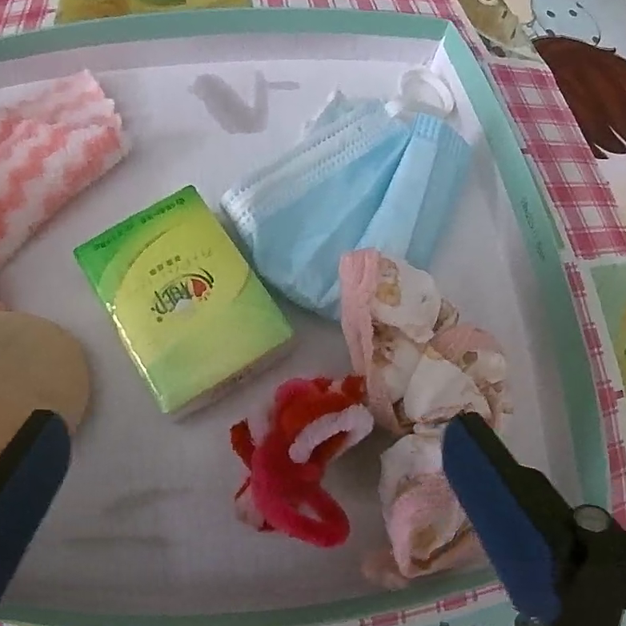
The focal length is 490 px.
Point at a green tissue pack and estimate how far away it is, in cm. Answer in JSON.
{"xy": [183, 300], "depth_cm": 14.6}
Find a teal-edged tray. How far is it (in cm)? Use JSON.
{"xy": [243, 40], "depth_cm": 21.2}
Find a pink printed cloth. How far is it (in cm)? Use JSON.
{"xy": [427, 376], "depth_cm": 12.5}
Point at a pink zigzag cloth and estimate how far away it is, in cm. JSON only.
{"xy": [3, 184], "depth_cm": 16.6}
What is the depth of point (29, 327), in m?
0.145
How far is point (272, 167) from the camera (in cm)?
17.2
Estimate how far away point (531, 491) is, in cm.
7.3
